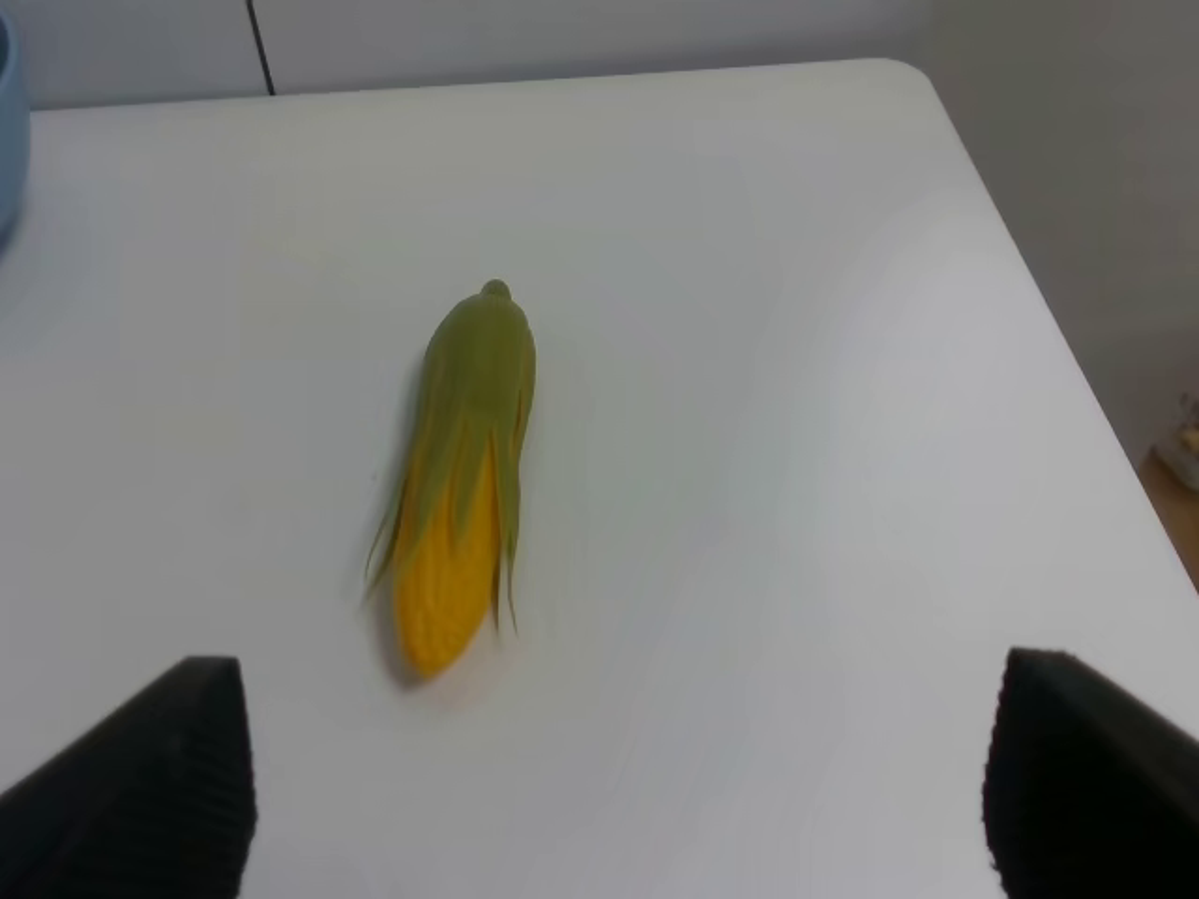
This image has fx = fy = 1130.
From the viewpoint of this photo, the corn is 0.428 m away.
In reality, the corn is 0.048 m wide.
